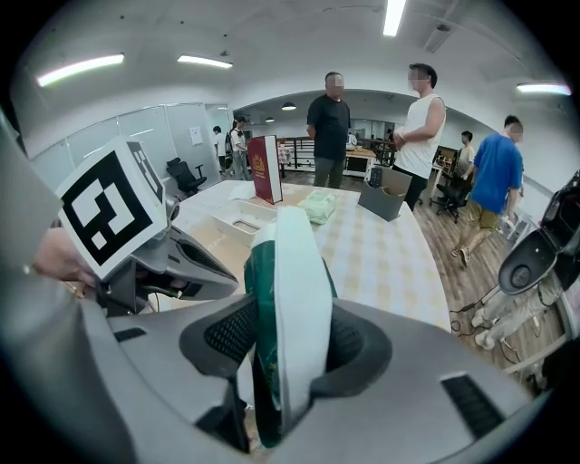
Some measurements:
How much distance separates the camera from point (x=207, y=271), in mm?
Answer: Point (x=207, y=271) is at a depth of 130mm.
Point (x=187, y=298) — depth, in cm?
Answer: The depth of point (x=187, y=298) is 11.1cm.
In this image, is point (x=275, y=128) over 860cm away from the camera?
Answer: Nope
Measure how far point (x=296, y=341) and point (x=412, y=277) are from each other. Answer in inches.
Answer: Going straight from point (x=296, y=341) to point (x=412, y=277) covers 13.5in.
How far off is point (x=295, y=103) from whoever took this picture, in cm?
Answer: The depth of point (x=295, y=103) is 348.3cm.
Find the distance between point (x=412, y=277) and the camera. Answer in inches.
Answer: In this image, the depth of point (x=412, y=277) is roughly 9.7in.
